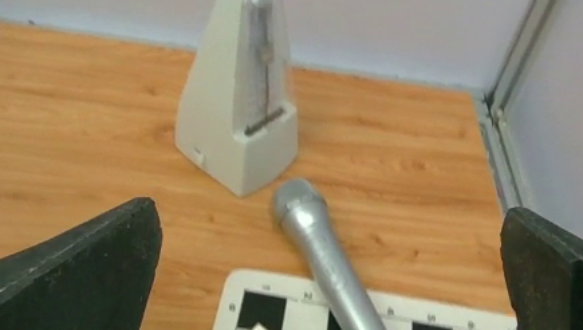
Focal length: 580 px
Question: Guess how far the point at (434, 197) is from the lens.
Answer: 61.1cm

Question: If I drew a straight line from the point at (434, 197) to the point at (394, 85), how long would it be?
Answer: 19.6cm

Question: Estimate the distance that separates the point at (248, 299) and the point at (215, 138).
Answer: 15.8cm

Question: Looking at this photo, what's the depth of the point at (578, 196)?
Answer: 56.9cm

